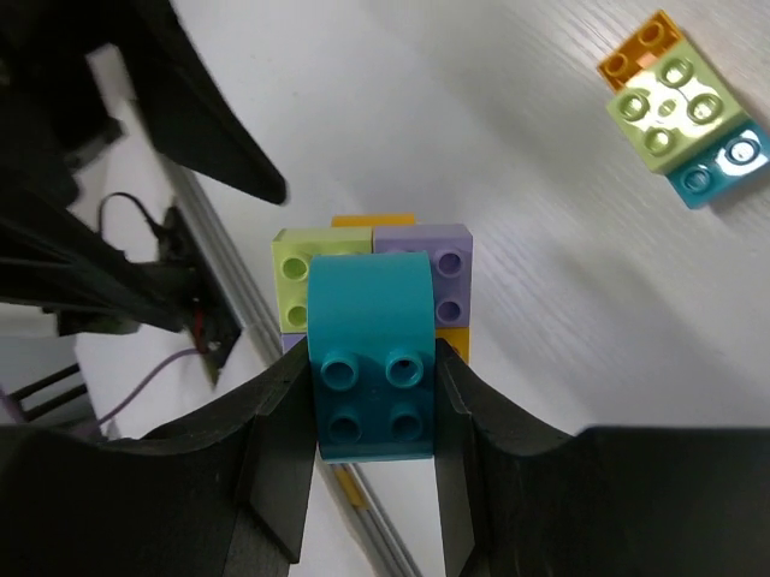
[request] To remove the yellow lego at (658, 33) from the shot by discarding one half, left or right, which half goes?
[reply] Right
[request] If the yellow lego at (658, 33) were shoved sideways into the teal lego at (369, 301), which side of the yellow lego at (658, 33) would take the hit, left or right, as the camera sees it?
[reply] Left
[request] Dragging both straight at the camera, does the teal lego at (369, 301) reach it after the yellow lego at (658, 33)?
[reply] No
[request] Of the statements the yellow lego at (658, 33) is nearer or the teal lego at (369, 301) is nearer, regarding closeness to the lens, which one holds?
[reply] The teal lego is nearer
